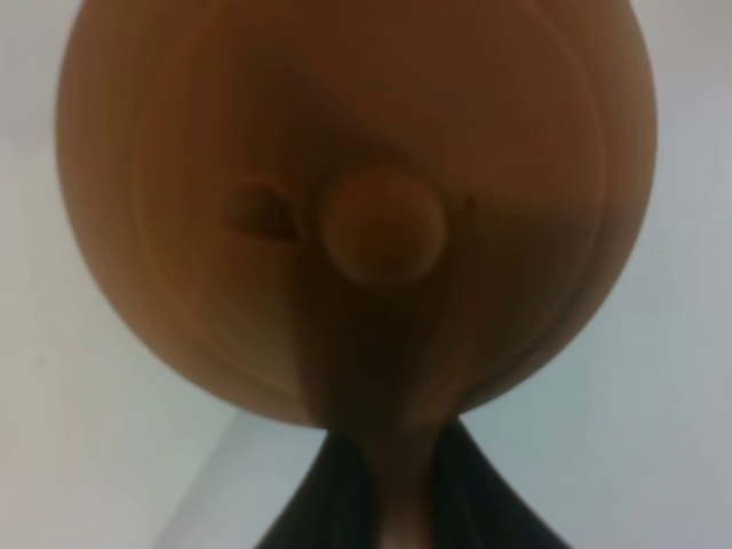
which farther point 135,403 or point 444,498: Point 135,403
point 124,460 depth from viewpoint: 40 centimeters
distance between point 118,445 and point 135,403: 3 centimeters
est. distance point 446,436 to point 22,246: 17 centimeters
